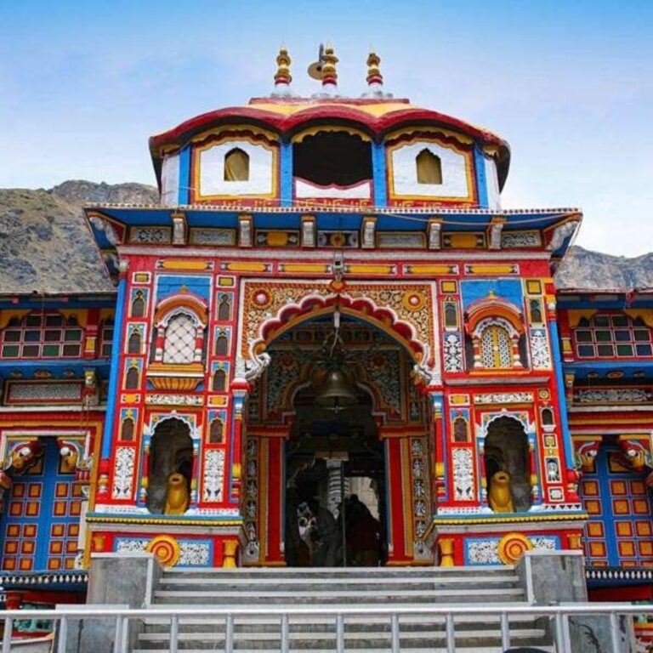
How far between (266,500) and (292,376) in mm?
2132

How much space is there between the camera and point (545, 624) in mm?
9000

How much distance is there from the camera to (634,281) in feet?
143

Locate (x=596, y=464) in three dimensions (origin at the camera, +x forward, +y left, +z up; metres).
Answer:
(15.48, -4.42, -2.26)

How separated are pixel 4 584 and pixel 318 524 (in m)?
5.00

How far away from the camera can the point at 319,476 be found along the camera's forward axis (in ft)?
57.6

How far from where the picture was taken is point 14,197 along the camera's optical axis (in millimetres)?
40750

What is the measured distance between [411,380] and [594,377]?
9.78 feet

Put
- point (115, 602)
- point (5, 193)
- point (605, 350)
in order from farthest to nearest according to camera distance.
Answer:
point (5, 193) → point (605, 350) → point (115, 602)

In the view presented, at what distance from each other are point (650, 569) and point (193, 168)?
30.0ft

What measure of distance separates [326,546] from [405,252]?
497 cm

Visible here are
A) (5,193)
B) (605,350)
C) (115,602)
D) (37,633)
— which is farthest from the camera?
(5,193)

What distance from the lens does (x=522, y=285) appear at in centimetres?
1395

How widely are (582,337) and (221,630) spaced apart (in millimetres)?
8769

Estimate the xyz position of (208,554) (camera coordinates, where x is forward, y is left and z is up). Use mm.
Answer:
(12273, 1529, -2964)

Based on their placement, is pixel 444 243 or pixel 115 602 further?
pixel 444 243

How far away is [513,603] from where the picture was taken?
9992 mm

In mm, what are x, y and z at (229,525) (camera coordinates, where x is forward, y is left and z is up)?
(12367, 1274, -2608)

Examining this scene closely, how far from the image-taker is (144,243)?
45.9ft

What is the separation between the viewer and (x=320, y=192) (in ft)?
47.7

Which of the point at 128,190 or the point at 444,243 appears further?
the point at 128,190

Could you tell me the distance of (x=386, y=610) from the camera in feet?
23.4

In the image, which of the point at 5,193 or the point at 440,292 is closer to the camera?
the point at 440,292
